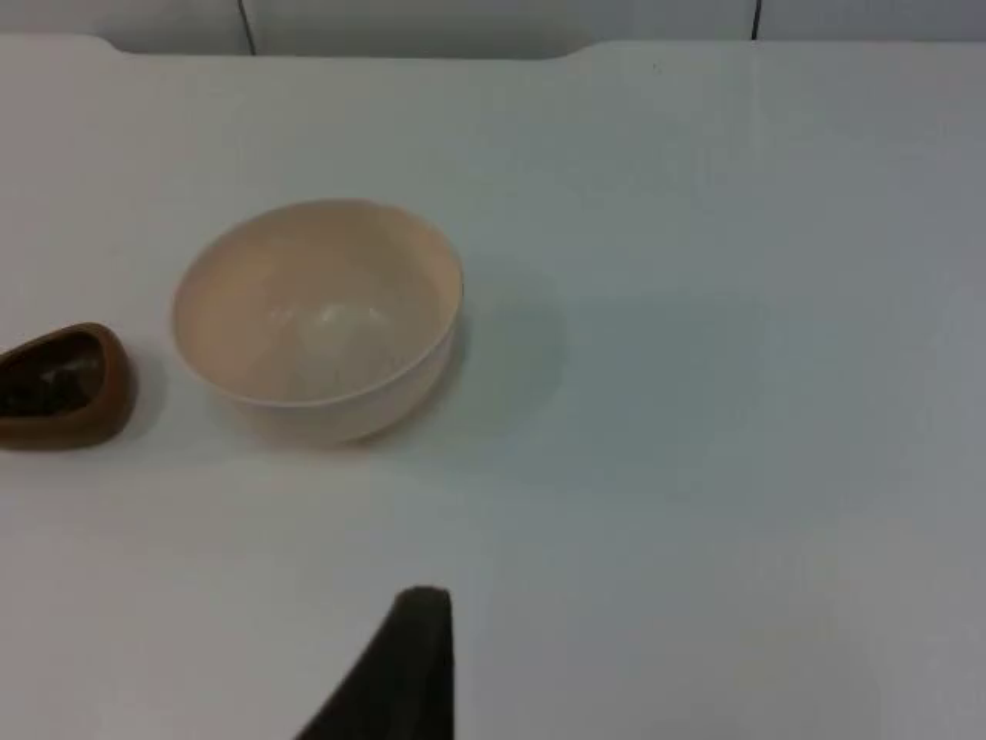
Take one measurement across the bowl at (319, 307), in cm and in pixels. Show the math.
True size ≈ 14.0 cm
Edges: (201, 256), (447, 358)
Apparent size = sqrt((447 - 201)^2 + (358 - 256)^2) = 266 px
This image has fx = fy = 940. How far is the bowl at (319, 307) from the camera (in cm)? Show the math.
Distance = focal length * true size / apparent size = 940 * 14.0 / 266 = 49.5 cm
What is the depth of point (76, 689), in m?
0.41
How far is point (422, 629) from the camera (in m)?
0.10
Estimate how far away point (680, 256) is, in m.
0.56
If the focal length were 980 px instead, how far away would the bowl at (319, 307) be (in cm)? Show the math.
Distance = focal length * true size / apparent size = 980 * 14.0 / 266 = 51.6 cm
